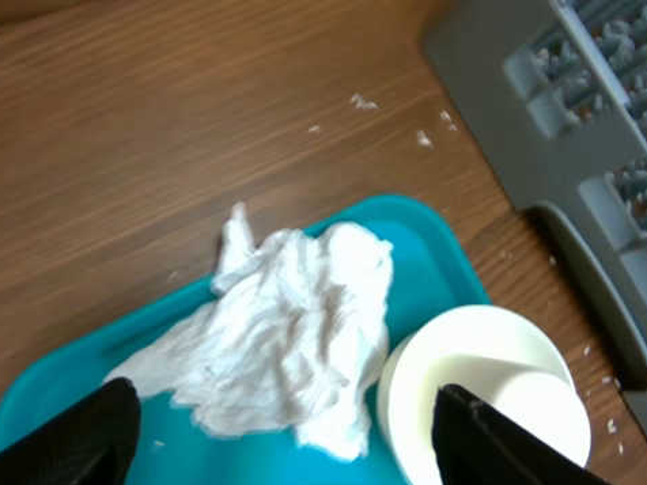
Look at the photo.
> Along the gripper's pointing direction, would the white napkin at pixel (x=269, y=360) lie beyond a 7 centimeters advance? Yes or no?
Yes
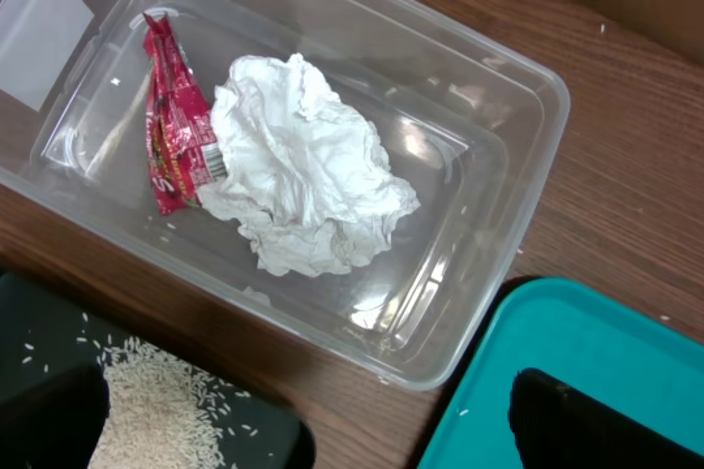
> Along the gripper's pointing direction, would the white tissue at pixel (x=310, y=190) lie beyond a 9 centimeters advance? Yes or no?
Yes
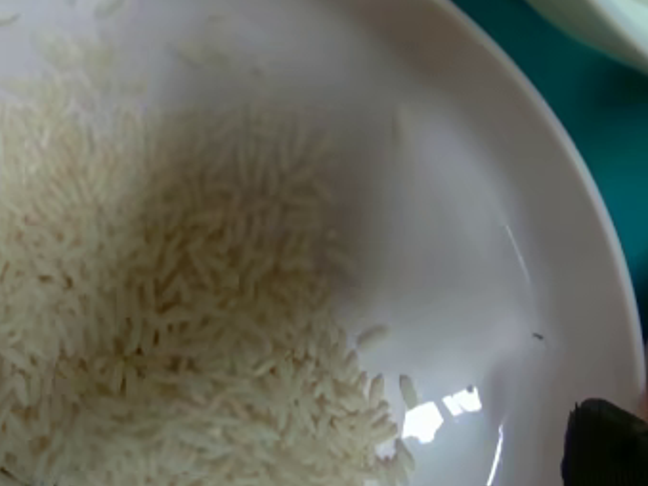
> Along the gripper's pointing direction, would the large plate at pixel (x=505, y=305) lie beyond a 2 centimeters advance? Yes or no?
Yes
